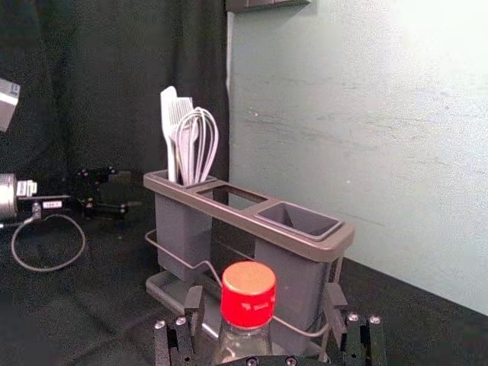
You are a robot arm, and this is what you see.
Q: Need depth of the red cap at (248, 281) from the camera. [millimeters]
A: Around 156 millimeters.
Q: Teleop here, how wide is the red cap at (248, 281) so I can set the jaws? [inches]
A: 1.1 inches or so.
